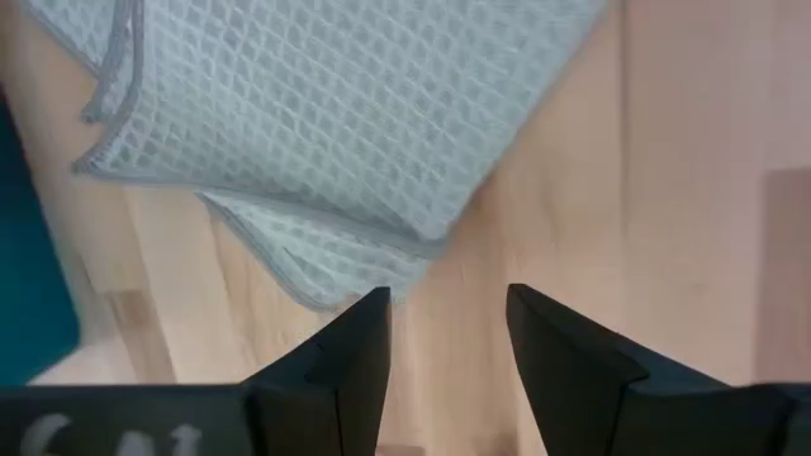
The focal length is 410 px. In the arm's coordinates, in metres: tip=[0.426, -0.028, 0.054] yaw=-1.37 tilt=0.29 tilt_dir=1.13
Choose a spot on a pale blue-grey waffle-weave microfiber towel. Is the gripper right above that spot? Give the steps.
Pale blue-grey waffle-weave microfiber towel: pixel (331, 112)
Where the gripper would land: (467, 254)
Error right in the picture: about -0.052 m
Error up in the picture: about 0.056 m
Picture right, in the arm's axes = (cos(yaw), sin(yaw)) = (cos(-1.37), sin(-1.37)) = (0.199, -0.980)
Picture up, in the arm's axes = (-sin(yaw), cos(yaw)) = (0.980, 0.199)
Move = error right * picture right + error up * picture up = -0.052 * (0.199, -0.980) + 0.056 * (0.980, 0.199) = (0.045, 0.062) m
Goal = tip + move = (0.426, -0.028) + (0.045, 0.062) = (0.471, 0.034) m
Length of the move = sqrt(0.045^2 + 0.062^2) = 0.077 m
Lined up (within 0.02 m)? 0.077 >= 0.02, so no
